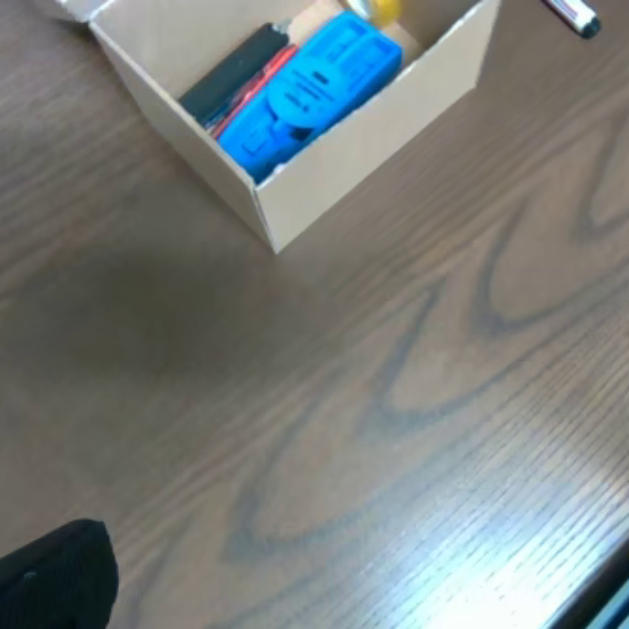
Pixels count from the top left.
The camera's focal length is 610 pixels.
How far in front of the end effector tip, along its axis, is the box at pixel (166, 38)?
Answer: ~13.7 inches
Determine the left-right offset of the box at pixel (166, 38) from the fingertips.
Answer: left 5.5 inches
Where is the box at pixel (166, 38) vertically relative to where my hand is pointing, in the wrist camera image?
Answer: up 2.9 inches
